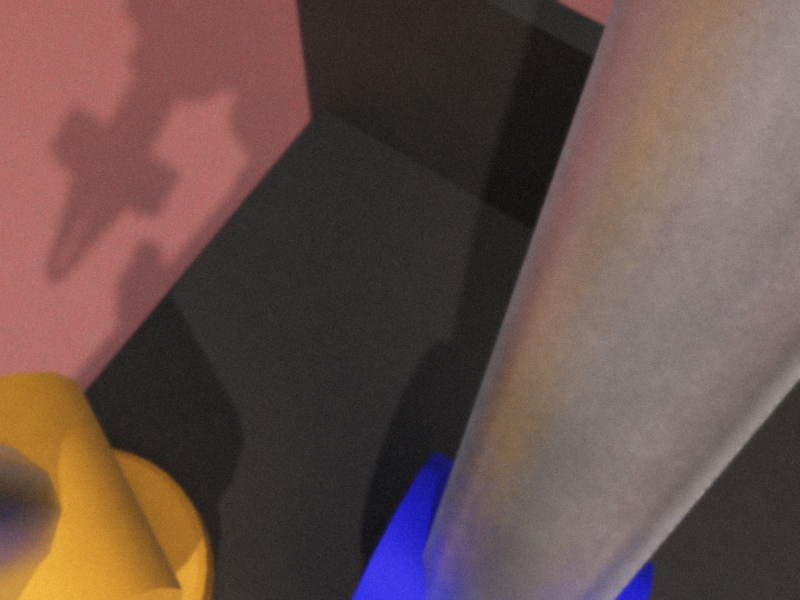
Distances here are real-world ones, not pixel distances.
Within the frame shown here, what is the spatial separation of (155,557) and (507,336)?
243mm

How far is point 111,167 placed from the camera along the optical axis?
1793 millimetres

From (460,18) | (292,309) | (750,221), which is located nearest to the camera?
(750,221)

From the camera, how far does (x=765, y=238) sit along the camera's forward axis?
204mm

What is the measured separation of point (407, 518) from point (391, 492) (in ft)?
0.510

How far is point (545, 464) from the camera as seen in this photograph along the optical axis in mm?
306

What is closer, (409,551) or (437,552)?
(437,552)

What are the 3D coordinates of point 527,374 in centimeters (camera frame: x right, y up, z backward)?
(3.5, -2.1, -29.0)

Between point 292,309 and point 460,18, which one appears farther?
point 292,309

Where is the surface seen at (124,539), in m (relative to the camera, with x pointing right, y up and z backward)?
(-0.121, -0.105, -0.458)

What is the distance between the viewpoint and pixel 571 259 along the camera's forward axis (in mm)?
248

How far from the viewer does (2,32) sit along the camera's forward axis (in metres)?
1.905

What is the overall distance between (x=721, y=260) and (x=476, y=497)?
0.556ft

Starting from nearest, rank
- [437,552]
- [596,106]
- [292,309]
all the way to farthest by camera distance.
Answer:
[596,106]
[437,552]
[292,309]

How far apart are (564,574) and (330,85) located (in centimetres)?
42.8

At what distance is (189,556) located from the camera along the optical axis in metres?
0.571

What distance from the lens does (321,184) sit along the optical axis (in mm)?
706

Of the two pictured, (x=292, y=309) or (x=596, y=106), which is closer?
(x=596, y=106)

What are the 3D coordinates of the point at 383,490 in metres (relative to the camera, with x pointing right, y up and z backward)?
(-0.010, -0.114, -0.622)

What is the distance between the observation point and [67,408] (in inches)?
19.12

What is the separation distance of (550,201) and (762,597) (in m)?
0.429

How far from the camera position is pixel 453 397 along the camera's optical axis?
2.120 feet

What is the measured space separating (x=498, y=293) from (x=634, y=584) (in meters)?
0.250
